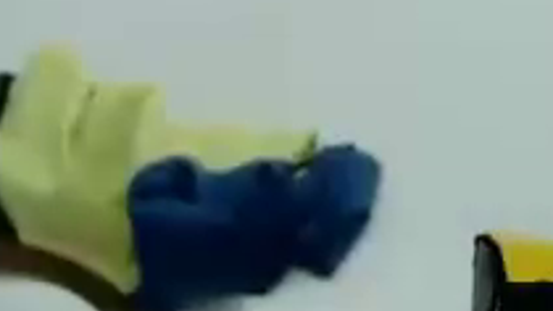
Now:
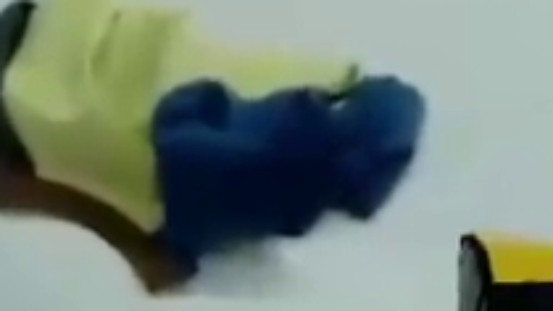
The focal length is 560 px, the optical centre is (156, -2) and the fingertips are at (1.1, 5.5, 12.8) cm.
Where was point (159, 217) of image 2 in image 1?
[135, 280]
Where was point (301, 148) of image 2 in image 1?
[265, 216]
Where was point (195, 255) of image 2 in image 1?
out of view
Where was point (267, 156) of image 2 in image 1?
[233, 227]
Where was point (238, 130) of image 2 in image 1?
[206, 202]
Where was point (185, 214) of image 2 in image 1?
[159, 278]
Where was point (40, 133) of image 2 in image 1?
[22, 202]
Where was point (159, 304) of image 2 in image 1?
out of view
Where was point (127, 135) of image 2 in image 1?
[104, 206]
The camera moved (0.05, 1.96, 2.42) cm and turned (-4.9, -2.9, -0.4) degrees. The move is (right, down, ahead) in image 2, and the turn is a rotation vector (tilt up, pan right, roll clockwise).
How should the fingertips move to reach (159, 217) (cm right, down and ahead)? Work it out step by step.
In image 1: (135, 280)
Lens distortion: too large to triangulate
Depth by eye ≈ 29.9 cm
Right of the camera ≈ 0.1 cm
Down from the camera ≈ 12.3 cm
From the fingertips = (right, down, depth) - fingertips = (0.1, 12.3, 29.9) - (1.1, 5.5, 12.8) = (-1.0, 6.8, 17.1) cm
Between the fingers? no
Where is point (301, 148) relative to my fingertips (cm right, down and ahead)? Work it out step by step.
In image 1: (265, 216)
Lens distortion: too large to triangulate
Depth by eye ≈ 26.4 cm
Right of the camera ≈ 7.2 cm
Down from the camera ≈ 7.4 cm
From the fingertips = (right, down, depth) - fingertips = (7.2, 7.4, 26.4) - (1.1, 5.5, 12.8) = (6.1, 1.9, 13.6) cm
Between the fingers? no
